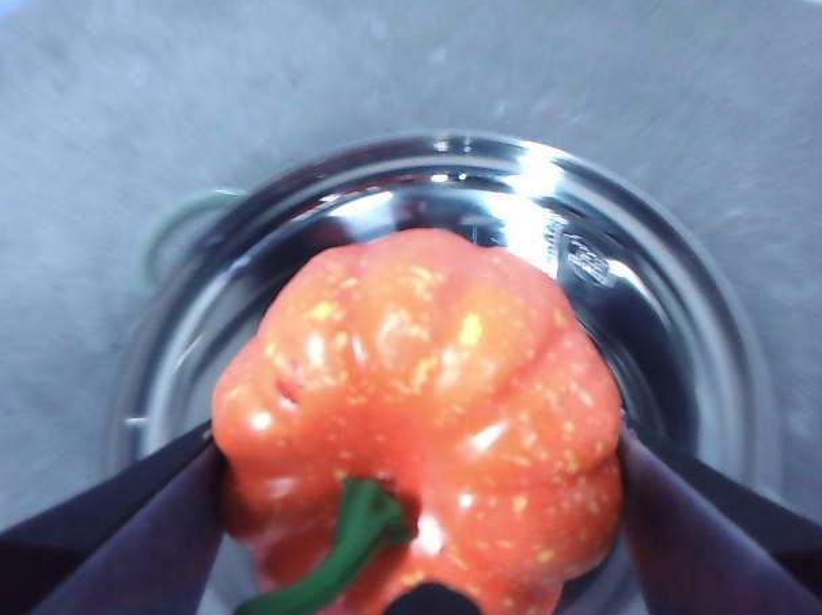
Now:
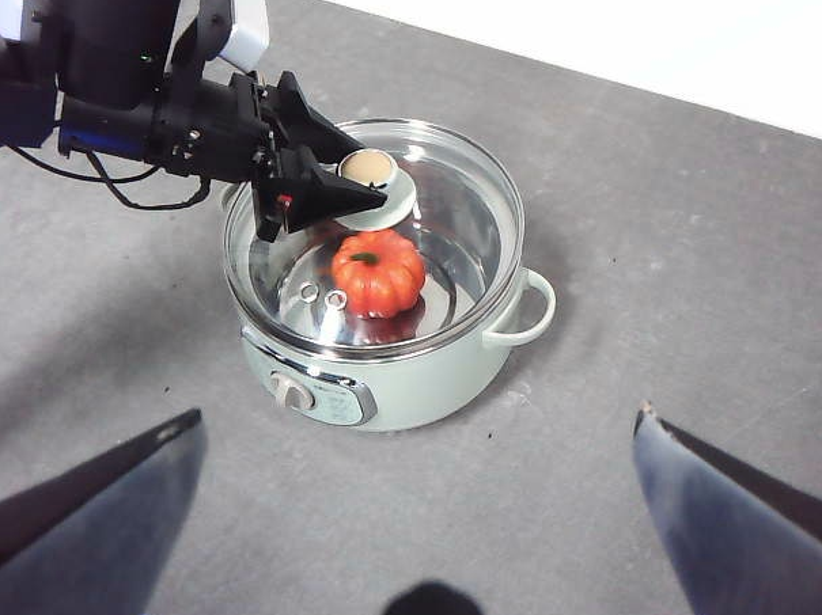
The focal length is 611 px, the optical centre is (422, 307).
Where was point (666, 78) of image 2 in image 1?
out of view
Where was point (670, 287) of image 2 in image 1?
out of view
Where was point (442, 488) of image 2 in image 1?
out of view
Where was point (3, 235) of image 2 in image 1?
out of view
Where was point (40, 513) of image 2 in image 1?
on the gripper
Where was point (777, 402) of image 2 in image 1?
out of view
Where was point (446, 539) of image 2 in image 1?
out of view
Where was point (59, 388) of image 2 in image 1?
out of view
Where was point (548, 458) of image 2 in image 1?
out of view
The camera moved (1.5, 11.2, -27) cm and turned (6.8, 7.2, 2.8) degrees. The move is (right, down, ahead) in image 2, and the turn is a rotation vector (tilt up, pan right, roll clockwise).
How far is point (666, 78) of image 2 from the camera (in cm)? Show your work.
Same point in image 1: out of view, so can't triangulate
Depth by eye ~ 77.6 cm
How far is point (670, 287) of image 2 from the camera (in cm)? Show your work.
Same point in image 1: out of view, so can't triangulate
Depth by eye ~ 61.8 cm
